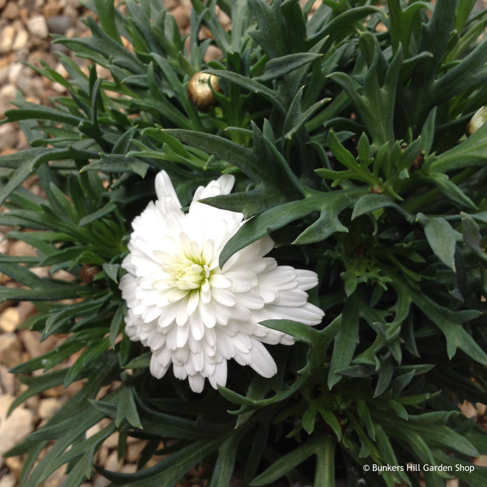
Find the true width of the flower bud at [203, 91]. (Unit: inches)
0.4 inches

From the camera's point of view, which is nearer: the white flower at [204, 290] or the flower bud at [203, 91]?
the white flower

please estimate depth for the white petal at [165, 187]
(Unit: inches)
7.0 inches

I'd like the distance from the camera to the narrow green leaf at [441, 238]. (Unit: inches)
6.4 inches

